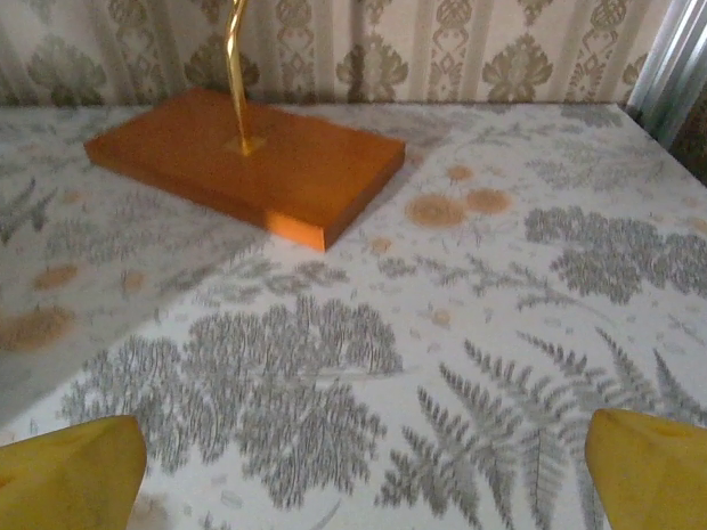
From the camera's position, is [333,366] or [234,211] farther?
[234,211]

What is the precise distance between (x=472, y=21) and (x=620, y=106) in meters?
0.19

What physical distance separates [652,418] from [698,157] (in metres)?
0.44

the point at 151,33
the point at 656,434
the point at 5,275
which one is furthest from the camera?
the point at 151,33

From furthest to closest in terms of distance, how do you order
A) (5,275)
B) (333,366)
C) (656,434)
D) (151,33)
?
(151,33) → (5,275) → (333,366) → (656,434)

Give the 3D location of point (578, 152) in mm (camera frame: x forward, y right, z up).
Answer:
(367, 188, 94)

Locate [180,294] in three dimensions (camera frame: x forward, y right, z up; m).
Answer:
(0.247, -0.096, -0.016)

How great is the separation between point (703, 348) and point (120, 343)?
0.30 m

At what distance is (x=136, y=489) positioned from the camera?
9.2 centimetres

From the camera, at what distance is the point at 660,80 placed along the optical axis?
41.9 cm

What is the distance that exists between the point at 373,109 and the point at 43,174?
0.28m

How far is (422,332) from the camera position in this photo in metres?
0.23

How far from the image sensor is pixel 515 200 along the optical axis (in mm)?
317

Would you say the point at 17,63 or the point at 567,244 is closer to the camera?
the point at 567,244

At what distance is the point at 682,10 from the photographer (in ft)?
1.26

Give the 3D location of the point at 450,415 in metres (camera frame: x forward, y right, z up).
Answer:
(0.196, 0.043, -0.067)

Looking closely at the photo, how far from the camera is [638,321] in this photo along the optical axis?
0.23 metres

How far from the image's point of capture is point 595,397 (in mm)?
203

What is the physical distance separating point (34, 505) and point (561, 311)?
0.780 ft

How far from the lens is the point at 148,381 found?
20.8 centimetres

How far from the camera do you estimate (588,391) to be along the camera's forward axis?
205 mm

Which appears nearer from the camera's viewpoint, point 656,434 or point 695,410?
point 656,434

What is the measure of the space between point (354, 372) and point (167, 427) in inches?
3.36
